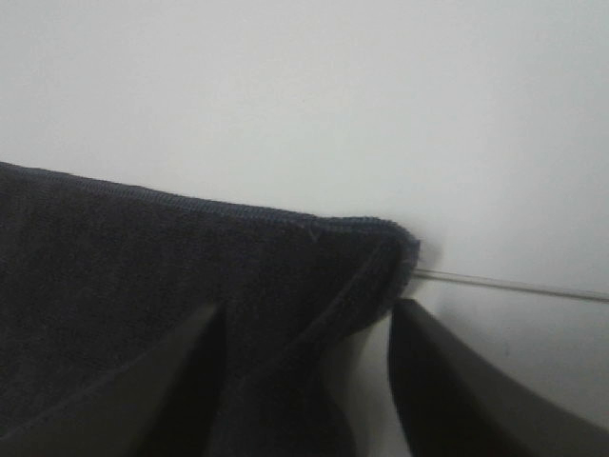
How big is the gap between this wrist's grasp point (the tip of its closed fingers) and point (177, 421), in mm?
44

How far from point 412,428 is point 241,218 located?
0.347 feet

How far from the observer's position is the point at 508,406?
0.241 feet

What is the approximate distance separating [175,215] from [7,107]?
0.129 metres

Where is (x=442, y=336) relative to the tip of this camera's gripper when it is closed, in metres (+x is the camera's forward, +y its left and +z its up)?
(-0.024, -0.028, 0.006)

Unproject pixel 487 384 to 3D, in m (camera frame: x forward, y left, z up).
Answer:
(0.080, -0.031, -0.029)

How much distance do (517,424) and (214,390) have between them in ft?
0.221

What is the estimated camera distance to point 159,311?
172 mm

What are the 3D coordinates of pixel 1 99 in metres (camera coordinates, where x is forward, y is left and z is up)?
(0.248, 0.157, 0.058)

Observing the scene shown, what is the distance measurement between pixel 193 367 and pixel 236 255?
9.1 cm

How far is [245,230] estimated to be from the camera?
0.606ft

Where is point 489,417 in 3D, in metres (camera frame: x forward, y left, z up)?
(0.070, -0.027, -0.030)

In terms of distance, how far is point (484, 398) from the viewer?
0.248 feet

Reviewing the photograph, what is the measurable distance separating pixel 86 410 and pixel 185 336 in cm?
2.6

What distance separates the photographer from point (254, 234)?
0.602ft

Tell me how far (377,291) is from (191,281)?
0.232ft

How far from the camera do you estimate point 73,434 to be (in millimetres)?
65

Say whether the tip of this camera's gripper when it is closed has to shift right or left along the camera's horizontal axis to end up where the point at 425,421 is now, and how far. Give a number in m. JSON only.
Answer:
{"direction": "right", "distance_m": 0.024}

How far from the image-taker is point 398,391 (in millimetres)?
113

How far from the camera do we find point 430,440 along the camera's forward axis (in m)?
0.092

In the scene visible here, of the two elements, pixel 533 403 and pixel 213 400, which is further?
pixel 213 400

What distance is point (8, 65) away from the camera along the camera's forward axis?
258 mm
